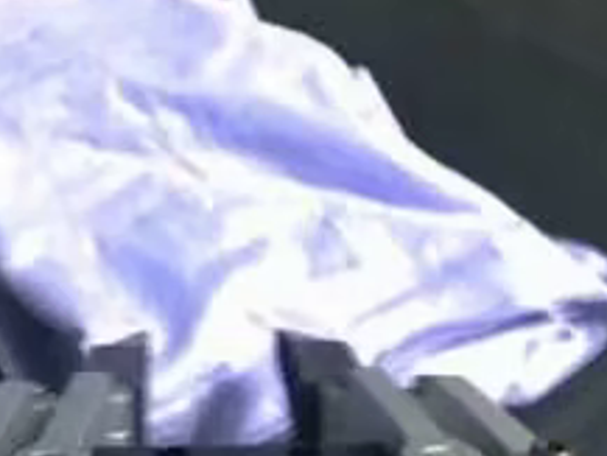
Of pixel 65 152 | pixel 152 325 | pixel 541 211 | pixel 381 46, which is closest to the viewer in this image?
pixel 152 325

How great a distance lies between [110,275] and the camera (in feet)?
0.873

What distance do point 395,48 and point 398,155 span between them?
171 millimetres

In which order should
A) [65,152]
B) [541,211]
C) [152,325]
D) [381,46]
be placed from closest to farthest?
[152,325]
[65,152]
[541,211]
[381,46]

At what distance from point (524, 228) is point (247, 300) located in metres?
0.100

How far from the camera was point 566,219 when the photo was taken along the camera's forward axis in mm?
395

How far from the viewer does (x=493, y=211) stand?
1.024 feet

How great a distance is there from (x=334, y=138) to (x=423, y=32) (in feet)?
0.658

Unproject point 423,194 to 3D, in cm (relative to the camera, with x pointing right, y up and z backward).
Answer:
(3.8, 1.2, -31.3)

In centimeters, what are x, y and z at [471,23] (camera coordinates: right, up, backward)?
(9.0, 11.2, -51.3)

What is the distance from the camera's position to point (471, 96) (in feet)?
1.489

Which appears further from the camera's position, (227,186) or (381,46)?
(381,46)

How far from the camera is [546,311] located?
0.291 meters

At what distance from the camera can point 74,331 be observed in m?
0.260

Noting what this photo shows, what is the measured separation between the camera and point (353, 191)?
31.8 centimetres

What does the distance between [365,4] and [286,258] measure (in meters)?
0.261

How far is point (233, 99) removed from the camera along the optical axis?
319mm

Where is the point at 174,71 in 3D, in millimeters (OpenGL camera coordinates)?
(-47, 56, -325)

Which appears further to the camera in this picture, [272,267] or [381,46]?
[381,46]

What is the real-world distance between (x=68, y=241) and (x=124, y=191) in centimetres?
2.9

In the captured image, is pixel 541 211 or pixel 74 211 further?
pixel 541 211

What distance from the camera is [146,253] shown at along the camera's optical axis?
272 mm

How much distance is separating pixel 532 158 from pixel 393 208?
13.4 cm
